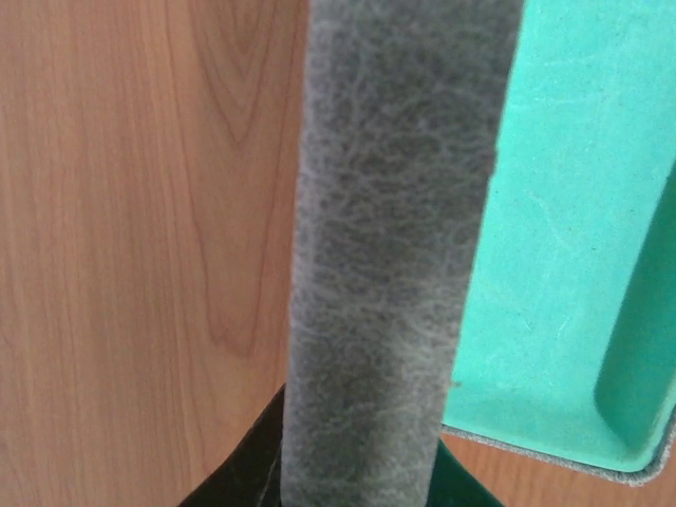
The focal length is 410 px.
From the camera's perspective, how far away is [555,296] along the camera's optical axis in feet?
0.35

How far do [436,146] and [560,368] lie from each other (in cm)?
9.8

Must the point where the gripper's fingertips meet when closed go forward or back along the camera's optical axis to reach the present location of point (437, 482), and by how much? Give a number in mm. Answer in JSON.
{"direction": "back", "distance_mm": 42}

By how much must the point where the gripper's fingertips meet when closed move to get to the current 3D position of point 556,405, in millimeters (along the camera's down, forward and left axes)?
(5, 13, -57)

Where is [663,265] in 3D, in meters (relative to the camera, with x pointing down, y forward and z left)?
(0.003, 0.096, -0.077)

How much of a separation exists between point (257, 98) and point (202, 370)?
0.13 meters

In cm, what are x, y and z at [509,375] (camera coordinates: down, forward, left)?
(3.3, 11.3, -4.8)

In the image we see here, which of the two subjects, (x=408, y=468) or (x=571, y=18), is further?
(x=571, y=18)

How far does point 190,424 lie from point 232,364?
47 mm

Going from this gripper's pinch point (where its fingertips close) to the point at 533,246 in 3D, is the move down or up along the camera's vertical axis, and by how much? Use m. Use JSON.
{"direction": "up", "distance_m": 0.037}

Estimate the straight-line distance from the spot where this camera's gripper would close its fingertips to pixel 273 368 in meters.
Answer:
0.09

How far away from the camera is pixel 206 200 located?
17.6 cm

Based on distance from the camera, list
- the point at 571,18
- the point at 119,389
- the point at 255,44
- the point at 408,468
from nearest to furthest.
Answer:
the point at 408,468, the point at 571,18, the point at 255,44, the point at 119,389

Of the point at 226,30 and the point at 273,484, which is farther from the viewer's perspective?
the point at 226,30

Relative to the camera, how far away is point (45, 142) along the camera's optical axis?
0.20 m

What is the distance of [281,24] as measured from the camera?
0.486 feet

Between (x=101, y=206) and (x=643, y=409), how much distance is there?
0.22m

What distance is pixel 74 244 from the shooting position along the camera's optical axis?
0.21 m

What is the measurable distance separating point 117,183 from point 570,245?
186 millimetres

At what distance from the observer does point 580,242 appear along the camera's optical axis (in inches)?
4.00

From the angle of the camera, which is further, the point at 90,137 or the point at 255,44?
the point at 90,137

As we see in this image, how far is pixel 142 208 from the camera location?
190mm

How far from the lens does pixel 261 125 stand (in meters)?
0.16

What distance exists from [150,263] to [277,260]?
69mm

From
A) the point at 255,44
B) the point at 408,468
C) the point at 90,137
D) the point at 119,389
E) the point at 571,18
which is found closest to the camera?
the point at 408,468

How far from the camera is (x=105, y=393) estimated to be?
22.7 centimetres

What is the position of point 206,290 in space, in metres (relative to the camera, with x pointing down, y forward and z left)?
(0.016, 0.186, 0.058)
